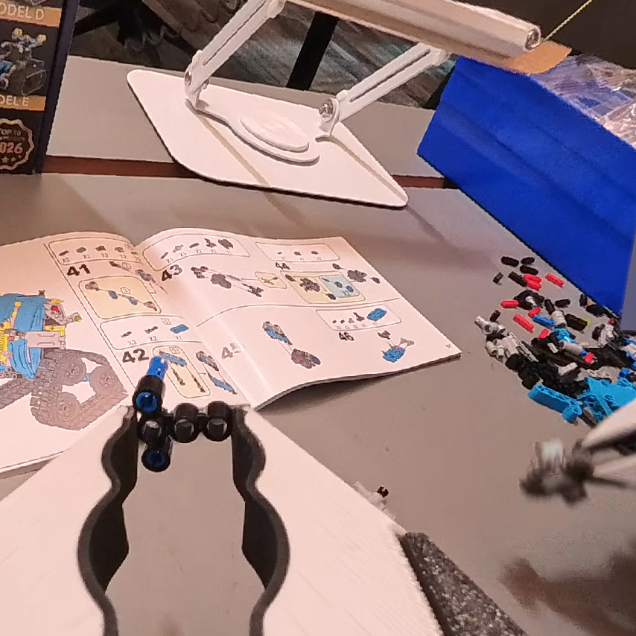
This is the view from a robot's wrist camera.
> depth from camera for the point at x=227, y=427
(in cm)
14.1
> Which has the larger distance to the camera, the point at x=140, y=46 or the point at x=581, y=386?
point at x=140, y=46
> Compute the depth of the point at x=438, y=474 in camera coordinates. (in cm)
31.6
